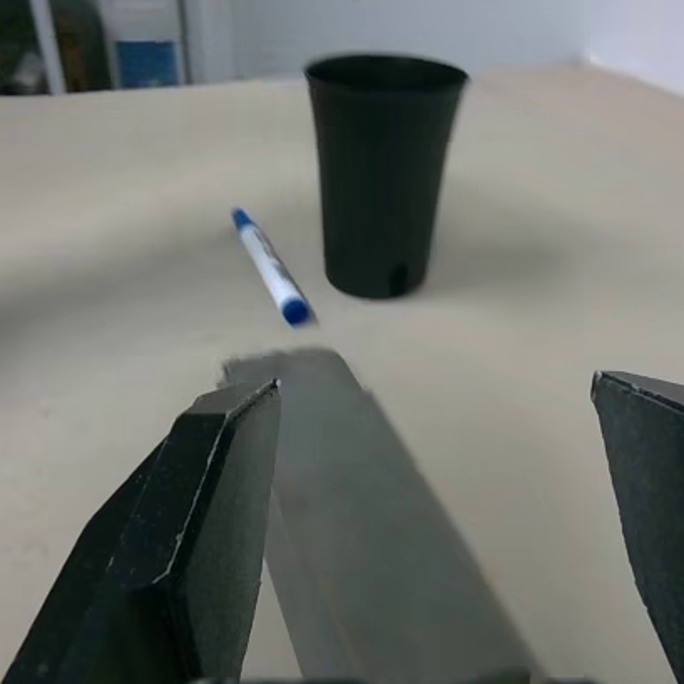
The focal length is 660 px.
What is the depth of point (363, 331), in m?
0.328
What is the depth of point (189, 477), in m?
0.070
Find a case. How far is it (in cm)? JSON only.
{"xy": [375, 535], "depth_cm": 19.9}
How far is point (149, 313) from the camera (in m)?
0.333
